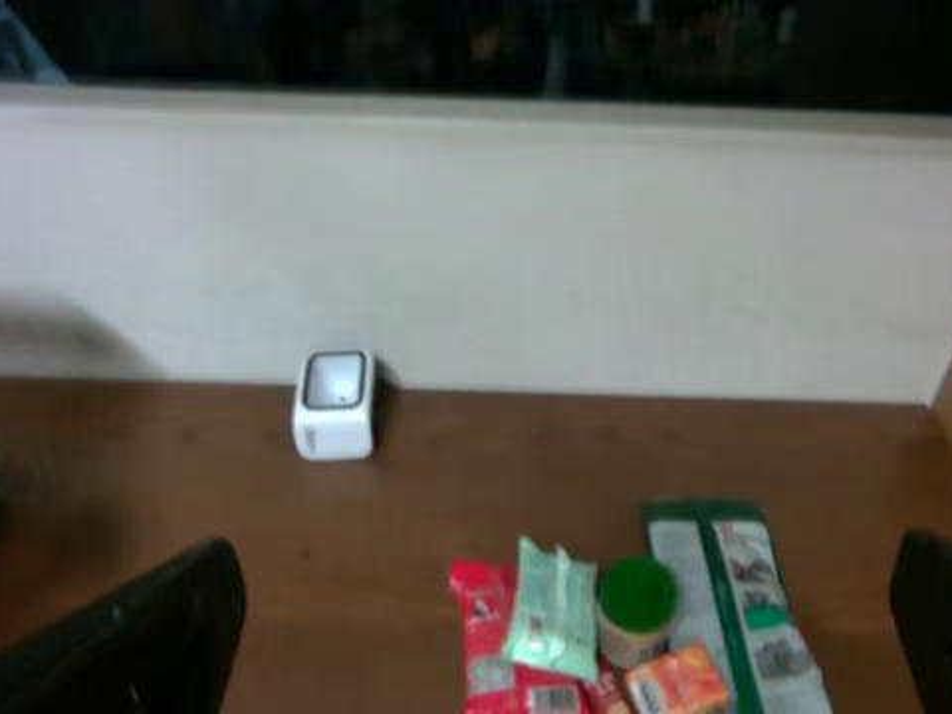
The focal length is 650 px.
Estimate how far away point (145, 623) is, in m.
0.072
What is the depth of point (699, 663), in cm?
54.1
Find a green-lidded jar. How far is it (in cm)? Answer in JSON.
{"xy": [635, 586], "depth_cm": 56.0}
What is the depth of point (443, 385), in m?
0.886
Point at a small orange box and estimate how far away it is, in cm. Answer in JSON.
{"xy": [675, 683], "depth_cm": 53.8}
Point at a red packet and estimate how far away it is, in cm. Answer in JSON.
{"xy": [494, 675], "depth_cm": 54.2}
